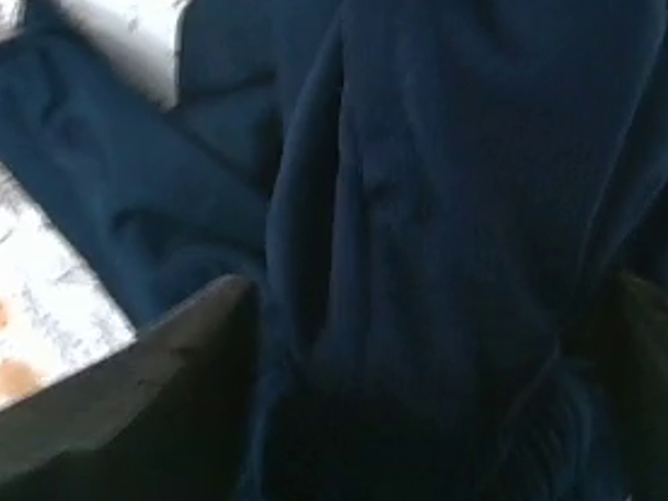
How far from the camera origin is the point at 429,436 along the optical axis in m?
0.142

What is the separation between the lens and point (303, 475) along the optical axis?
5.94 inches

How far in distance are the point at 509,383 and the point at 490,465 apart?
1.4 centimetres

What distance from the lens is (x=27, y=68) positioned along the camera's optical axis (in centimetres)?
33.5

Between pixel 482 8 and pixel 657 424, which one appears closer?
pixel 657 424

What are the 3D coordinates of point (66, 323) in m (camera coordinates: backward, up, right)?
(-0.432, -0.031, -0.115)

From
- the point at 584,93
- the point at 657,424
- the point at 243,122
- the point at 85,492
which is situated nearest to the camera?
the point at 85,492

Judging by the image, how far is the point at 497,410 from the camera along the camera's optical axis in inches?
5.52

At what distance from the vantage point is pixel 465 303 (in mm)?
137

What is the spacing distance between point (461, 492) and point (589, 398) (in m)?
0.024

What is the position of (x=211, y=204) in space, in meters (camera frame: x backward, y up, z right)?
(-0.320, 0.016, -0.039)

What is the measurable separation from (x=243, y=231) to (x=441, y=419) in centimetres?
18.4

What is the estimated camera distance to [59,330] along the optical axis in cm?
43.7

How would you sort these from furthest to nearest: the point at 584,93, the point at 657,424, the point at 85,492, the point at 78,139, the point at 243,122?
the point at 78,139, the point at 243,122, the point at 584,93, the point at 657,424, the point at 85,492

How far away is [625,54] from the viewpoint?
131 millimetres

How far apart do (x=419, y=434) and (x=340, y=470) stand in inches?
0.58

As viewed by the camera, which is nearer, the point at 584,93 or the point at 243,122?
the point at 584,93

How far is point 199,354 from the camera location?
0.114 meters

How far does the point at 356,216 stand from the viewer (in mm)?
143

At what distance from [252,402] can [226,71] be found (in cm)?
19.0

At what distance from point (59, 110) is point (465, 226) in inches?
9.16

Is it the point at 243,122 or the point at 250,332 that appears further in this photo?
the point at 243,122

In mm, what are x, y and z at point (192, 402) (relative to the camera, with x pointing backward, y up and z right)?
(-111, -17, -16)
